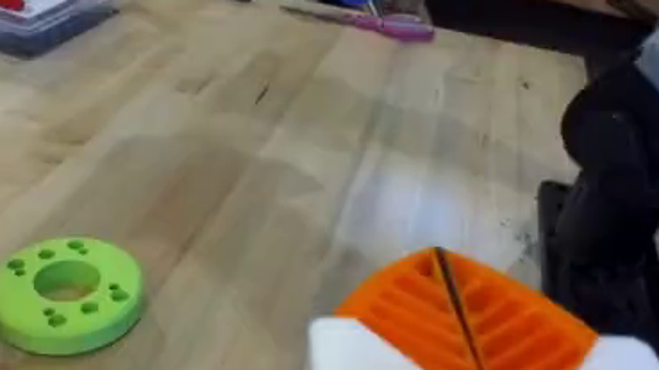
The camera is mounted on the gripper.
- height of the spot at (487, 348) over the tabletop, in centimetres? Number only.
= 20.9
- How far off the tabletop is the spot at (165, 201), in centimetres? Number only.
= 0.0
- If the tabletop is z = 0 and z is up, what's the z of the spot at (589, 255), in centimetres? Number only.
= 3.4
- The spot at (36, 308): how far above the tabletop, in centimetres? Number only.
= 2.0
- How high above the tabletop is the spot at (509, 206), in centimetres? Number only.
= 0.0
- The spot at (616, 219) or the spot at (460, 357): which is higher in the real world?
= spot at (460, 357)
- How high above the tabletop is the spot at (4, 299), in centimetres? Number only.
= 2.0
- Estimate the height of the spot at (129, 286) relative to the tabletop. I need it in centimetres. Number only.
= 1.9
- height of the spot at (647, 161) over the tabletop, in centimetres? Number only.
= 10.2
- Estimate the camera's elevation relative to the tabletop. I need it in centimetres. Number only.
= 28.1
